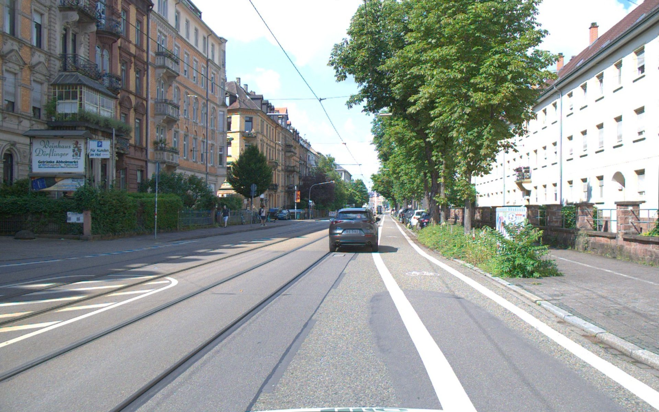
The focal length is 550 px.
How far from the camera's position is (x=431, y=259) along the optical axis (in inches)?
671

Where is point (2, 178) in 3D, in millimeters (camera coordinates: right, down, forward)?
(-16570, -1135, 27597)

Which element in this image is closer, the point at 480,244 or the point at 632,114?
the point at 480,244

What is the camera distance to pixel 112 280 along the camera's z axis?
11.9 metres

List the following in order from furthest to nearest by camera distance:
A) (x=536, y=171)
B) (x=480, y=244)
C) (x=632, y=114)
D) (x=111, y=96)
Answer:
(x=536, y=171), (x=111, y=96), (x=632, y=114), (x=480, y=244)

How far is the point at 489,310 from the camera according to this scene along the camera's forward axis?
28.3ft

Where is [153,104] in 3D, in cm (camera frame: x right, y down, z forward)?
(-1489, -767, 4564)

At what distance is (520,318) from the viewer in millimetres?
8068

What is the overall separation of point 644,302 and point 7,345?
8.98 metres

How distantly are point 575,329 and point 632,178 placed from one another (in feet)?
82.3

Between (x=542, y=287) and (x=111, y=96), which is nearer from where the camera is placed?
(x=542, y=287)

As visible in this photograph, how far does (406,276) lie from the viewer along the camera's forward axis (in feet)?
41.9

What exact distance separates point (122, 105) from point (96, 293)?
33.0 metres

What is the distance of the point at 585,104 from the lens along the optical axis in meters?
36.8

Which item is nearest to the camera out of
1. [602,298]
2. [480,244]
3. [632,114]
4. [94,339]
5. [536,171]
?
[94,339]

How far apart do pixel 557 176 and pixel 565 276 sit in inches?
1253

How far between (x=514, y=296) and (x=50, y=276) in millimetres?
9804

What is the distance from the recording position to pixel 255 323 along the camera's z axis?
24.2 ft

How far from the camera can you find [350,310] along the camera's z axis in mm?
8318

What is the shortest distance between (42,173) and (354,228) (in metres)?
15.3

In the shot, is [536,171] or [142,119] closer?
[142,119]

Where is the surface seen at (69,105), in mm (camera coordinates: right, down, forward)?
(-15194, -5266, 31679)

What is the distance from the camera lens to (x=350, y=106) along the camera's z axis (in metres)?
32.9
